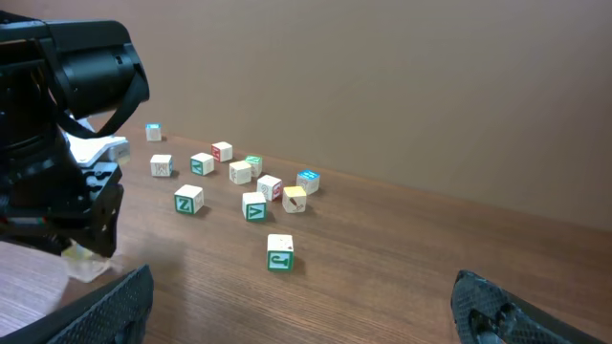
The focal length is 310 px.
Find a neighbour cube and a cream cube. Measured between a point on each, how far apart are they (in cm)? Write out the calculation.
Neighbour cube: at (253, 200), depth ~ 44.4 cm
Cream cube: at (160, 161), depth ~ 53.6 cm
Difference in the image plane ~ 18.7 cm
Depth difference = 53.6 - 44.4 = 9.2 cm
Straight-line distance = sqrt(difference in the image plane**2 + depth difference**2) = sqrt(18.7**2 + 9.2**2) = 20.8 cm
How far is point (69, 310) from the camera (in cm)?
6.6
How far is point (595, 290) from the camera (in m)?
0.39
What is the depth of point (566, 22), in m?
0.45
